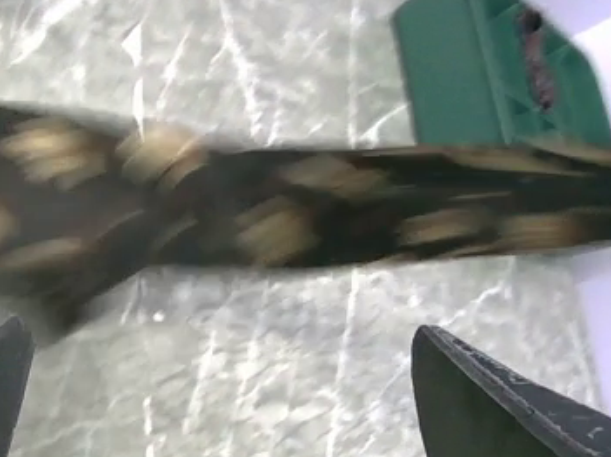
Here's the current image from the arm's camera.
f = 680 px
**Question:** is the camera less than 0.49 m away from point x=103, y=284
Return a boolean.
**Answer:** true

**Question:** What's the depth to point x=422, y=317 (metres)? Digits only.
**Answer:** 0.532

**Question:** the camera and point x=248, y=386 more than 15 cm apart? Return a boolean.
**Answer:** true

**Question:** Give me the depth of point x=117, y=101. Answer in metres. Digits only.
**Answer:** 0.369

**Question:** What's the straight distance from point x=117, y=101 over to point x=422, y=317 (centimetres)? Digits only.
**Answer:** 28.7

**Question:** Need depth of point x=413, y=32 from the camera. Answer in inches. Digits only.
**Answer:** 25.0

